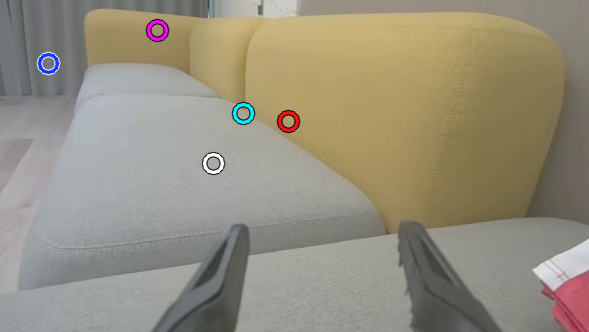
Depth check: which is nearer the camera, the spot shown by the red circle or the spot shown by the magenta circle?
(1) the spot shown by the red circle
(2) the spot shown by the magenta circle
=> (1) the spot shown by the red circle
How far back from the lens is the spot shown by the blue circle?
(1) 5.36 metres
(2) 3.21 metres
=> (2) 3.21 metres
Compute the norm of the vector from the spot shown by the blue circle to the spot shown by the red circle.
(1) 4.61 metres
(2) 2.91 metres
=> (2) 2.91 metres
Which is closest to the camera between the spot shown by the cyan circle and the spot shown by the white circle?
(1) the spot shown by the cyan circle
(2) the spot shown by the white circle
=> (2) the spot shown by the white circle
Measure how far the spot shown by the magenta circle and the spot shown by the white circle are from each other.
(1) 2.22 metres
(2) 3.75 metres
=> (1) 2.22 metres
